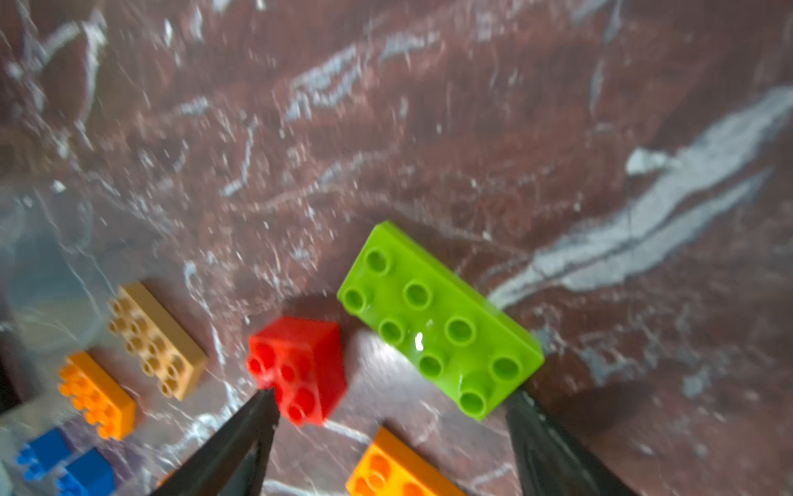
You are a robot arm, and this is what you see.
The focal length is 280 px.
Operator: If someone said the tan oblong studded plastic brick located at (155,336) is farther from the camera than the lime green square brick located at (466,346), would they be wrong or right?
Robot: right
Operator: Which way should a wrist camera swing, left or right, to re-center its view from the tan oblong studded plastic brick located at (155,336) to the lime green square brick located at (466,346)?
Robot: right
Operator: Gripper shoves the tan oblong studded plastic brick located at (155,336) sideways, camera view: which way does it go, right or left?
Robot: left
